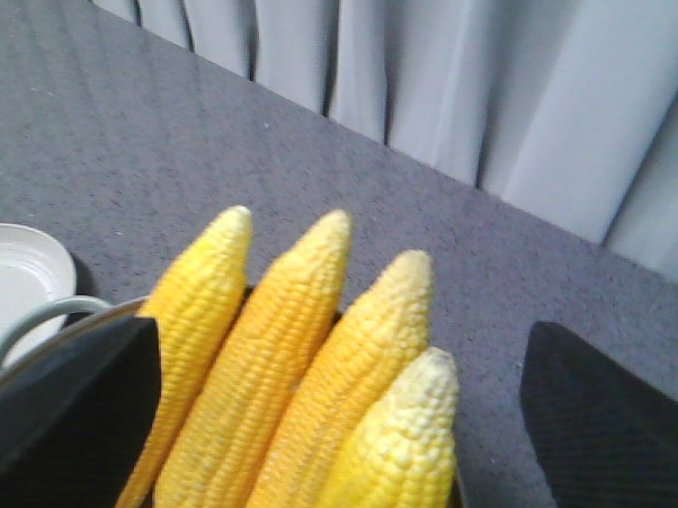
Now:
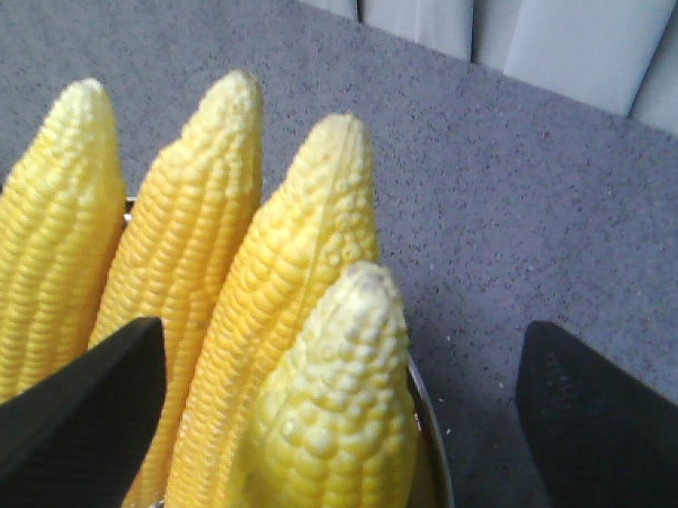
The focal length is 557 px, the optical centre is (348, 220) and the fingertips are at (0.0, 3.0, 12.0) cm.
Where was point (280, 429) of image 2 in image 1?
[377, 450]
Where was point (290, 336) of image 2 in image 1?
[369, 394]
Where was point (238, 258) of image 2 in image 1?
[334, 338]
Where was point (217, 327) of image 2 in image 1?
[313, 386]
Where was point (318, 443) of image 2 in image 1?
[401, 459]
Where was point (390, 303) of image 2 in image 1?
[451, 374]
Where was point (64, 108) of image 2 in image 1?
[225, 225]
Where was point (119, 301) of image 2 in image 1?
[237, 363]
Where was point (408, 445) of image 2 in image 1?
[451, 468]
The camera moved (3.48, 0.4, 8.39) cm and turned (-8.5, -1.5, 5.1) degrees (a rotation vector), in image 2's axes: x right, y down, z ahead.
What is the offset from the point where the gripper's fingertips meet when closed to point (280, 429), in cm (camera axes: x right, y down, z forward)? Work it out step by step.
Match in image 1: (377, 450)
Lens distortion: small
Corrected for the turn = (377, 450) rotated by (8.5, 1.5, -5.1) degrees = (406, 355)
Shift in x = 406 - 280 = 126 px
Pixels from centre = 406 - 348 = 58 px
Depth = (focal length * move right - pixels from centre * move ahead) / shift = (557 * 3.48 - 58 * 8.39) / 126 = (1938.36 - 486.62) / 126 = 1451.74 / 126 = 11.5 cm
Right of the camera = (x - centre x) * depth / focal length = (280 - 348) * 11.5 / 557 = -1.4 cm
Down from the camera = (y - centre y) * depth / focal length = (429 - 220) * 11.5 / 557 = 4.3 cm
From the fingertips = (right, down, depth) - fingertips = (-1.4, 4.3, 11.5) - (0.0, 3.0, 12.0) = (-1.4, 1.3, -0.5) cm
Would closing now pinch that exact spot? maybe
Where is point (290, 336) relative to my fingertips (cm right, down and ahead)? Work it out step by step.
Match in image 1: (369, 394)
Lens distortion: small
Corrected for the turn = (369, 394) rotated by (8.5, 1.5, -5.1) degrees = (394, 304)
Shift in x = 394 - 290 = 104 px
Pixels from centre = 394 - 348 = 46 px
Depth = (focal length * move right - pixels from centre * move ahead) / shift = (557 * 3.48 - 46 * 8.39) / 104 = (1938.36 - 385.94) / 104 = 1552.42 / 104 = 14.9 cm
Right of the camera = (x - centre x) * depth / focal length = (290 - 348) * 14.9 / 557 = -1.6 cm
Down from the camera = (y - centre y) * depth / focal length = (336 - 220) * 14.9 / 557 = 3.1 cm
From the fingertips = (right, down, depth) - fingertips = (-1.6, 3.1, 14.9) - (0.0, 3.0, 12.0) = (-1.6, 0.1, 2.9) cm
Would closing now pinch that exact spot? no
